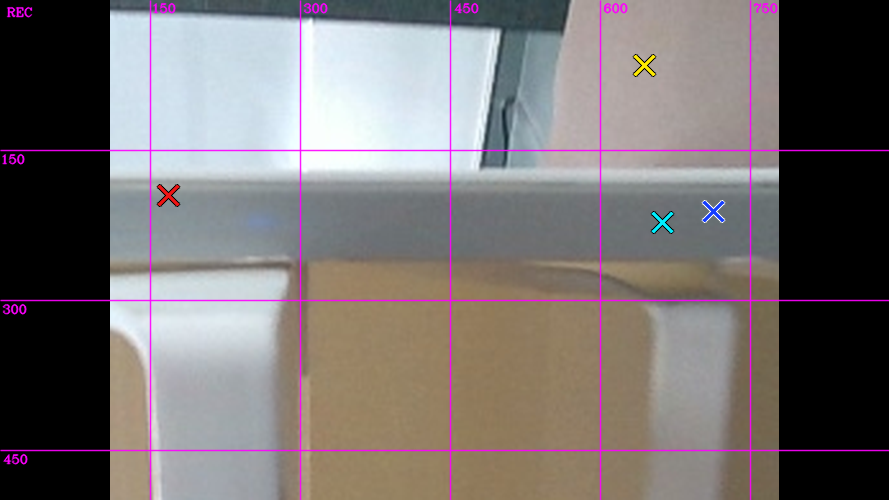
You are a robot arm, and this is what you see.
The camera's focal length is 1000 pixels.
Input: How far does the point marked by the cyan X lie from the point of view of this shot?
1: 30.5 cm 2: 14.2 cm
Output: 2
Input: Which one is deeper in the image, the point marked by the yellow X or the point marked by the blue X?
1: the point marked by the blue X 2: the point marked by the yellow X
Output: 2
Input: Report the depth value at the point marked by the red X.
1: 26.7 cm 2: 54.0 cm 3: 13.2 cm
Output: 3
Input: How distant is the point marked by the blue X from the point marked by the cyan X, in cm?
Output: 0.7 cm
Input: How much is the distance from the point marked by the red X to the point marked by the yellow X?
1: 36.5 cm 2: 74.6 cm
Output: 1
